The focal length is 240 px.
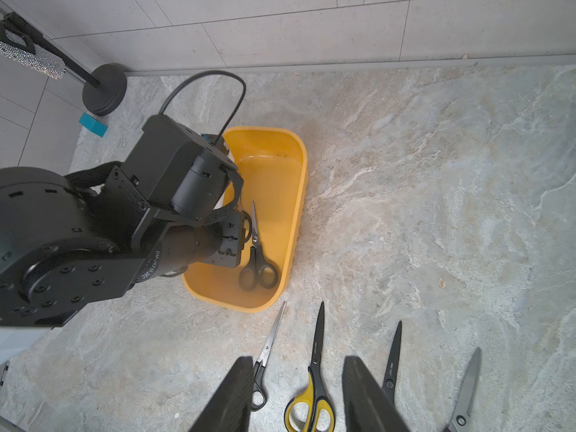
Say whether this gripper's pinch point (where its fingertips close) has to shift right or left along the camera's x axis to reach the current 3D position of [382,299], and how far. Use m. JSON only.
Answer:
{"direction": "right", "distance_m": 0.130}

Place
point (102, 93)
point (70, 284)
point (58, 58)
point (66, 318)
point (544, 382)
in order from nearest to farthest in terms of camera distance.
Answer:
point (70, 284) → point (66, 318) → point (544, 382) → point (58, 58) → point (102, 93)

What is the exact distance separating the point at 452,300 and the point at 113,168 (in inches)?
15.60

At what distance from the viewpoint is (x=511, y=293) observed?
29.0cm

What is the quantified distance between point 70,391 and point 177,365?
249 mm

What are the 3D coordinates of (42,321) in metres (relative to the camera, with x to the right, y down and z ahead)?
(-0.153, 0.062, 0.154)

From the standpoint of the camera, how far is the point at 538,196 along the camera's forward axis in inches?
11.94

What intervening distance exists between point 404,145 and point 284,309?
0.30 metres

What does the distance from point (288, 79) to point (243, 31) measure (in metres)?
0.11

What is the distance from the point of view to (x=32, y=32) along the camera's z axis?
1.563 ft

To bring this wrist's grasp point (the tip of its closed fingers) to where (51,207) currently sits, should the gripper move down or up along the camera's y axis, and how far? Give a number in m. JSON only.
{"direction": "up", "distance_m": 0.060}

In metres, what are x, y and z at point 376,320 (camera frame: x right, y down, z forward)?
(0.125, 0.138, 0.330)

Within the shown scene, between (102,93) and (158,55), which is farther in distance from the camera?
(102,93)

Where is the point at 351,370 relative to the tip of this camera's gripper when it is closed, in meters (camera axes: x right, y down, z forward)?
(0.018, -0.005, -0.012)

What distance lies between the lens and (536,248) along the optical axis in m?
0.29

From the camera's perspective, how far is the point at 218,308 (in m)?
0.41

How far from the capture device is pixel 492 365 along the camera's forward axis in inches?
11.02

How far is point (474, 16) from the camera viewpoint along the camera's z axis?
0.34 m

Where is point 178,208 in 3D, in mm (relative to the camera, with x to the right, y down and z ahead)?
(-82, -5, 186)

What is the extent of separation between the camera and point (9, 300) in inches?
5.14

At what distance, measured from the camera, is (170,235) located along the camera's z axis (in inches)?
8.20

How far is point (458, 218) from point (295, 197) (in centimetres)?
24.1

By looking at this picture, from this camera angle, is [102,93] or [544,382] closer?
[544,382]

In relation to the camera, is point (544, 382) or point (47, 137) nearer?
point (544, 382)

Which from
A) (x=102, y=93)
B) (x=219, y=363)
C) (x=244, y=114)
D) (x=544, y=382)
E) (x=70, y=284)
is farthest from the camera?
(x=102, y=93)

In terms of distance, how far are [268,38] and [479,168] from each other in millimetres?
399

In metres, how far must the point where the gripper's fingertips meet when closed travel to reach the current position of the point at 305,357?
0.29
